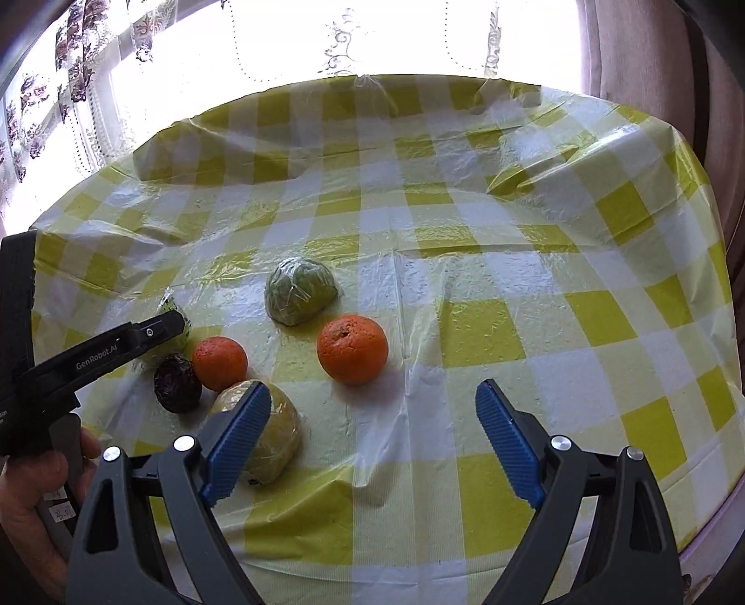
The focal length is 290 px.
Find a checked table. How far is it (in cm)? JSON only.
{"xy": [536, 289], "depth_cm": 20.6}
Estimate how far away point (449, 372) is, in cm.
16.6
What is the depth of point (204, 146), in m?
0.371
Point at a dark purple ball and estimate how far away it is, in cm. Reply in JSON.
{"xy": [178, 383], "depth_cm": 15.1}
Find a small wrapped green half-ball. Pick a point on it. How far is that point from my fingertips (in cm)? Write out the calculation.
Where the fingertips would meet: pixel (377, 387), depth: about 12.9 cm
Small wrapped green half-ball: pixel (301, 291), depth: about 19.4 cm
Forward = object depth - fingertip depth = 19.4 - 12.9 = 6.5 cm
Right of the fingertips: about -5.2 cm
Down from the fingertips: about -4.8 cm
Total distance = sqrt(forward^2 + right^2 + down^2) = sqrt(6.5^2 + (-5.2)^2 + (-4.8)^2) = 9.6 cm
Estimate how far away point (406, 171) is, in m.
0.368
